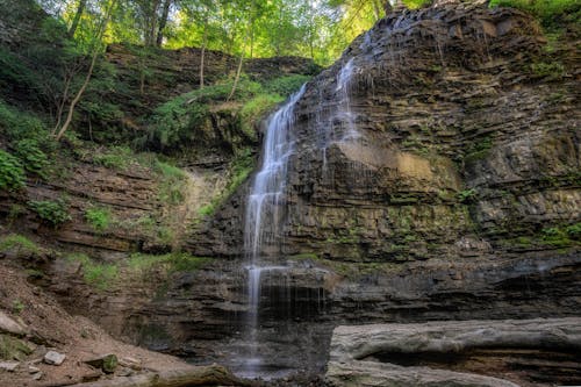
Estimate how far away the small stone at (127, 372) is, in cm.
520.5
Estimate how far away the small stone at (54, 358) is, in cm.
491.8
